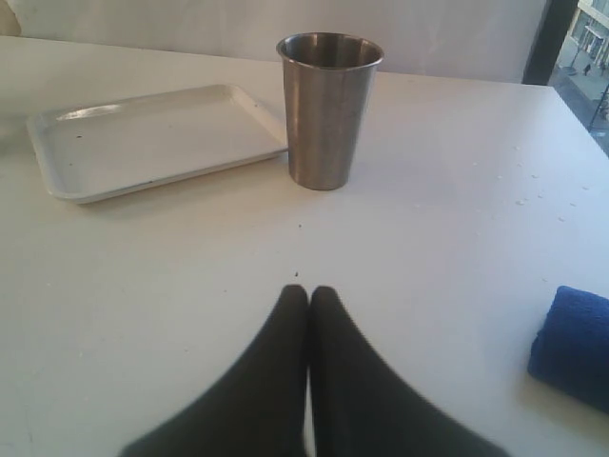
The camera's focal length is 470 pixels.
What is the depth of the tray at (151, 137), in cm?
48.2
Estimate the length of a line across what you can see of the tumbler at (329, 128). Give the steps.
Actual size ≈ 14.3 cm
Edges: (329, 32), (329, 189)
Size in the image = 189 - 32 = 157 px
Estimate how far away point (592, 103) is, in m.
2.27
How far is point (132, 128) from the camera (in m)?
0.54
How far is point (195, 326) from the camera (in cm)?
31.8
